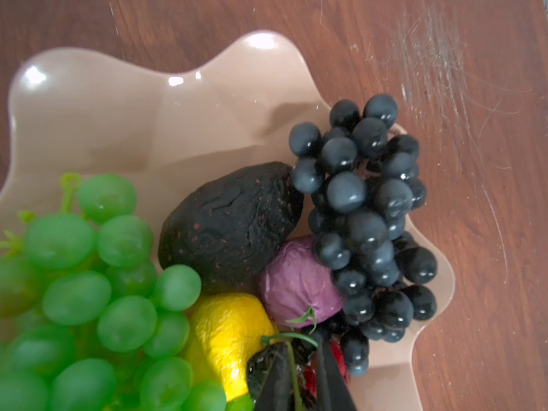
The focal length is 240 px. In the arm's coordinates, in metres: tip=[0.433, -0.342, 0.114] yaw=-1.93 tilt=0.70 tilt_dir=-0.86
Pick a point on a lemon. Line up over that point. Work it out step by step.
Lemon: pixel (229, 320)
Where the gripper would land: (270, 320)
Error right in the image: about -0.024 m
Error up in the image: about 0.003 m
Image right, in the arm's axes = (cos(yaw), sin(yaw)) = (cos(-1.93), sin(-1.93)) = (-0.352, -0.936)
Image up, in the arm's axes = (-sin(yaw), cos(yaw)) = (0.936, -0.352)
Move = error right * image right + error up * image up = -0.024 * (-0.352, -0.936) + 0.003 * (0.936, -0.352) = (0.011, 0.021) m
Goal = tip + move = (0.433, -0.342) + (0.011, 0.021) = (0.444, -0.321) m
Distance to move = sqrt(0.011^2 + 0.021^2) = 0.024 m
Lined up before the move (within 0.02 m)? 0.024 >= 0.02, so no
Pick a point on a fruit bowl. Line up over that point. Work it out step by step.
Fruit bowl: pixel (101, 115)
Where the gripper would land: (270, 320)
Error right in the image: about -0.082 m
Error up in the image: about 0.093 m
Image right, in the arm's axes = (cos(yaw), sin(yaw)) = (cos(-1.93), sin(-1.93)) = (-0.352, -0.936)
Image up, in the arm's axes = (-sin(yaw), cos(yaw)) = (0.936, -0.352)
Move = error right * image right + error up * image up = -0.082 * (-0.352, -0.936) + 0.093 * (0.936, -0.352) = (0.116, 0.044) m
Goal = tip + move = (0.433, -0.342) + (0.116, 0.044) = (0.549, -0.298) m
Distance to move = sqrt(0.116^2 + 0.044^2) = 0.124 m
Lined up before the move (within 0.02 m)? 0.124 >= 0.02, so no
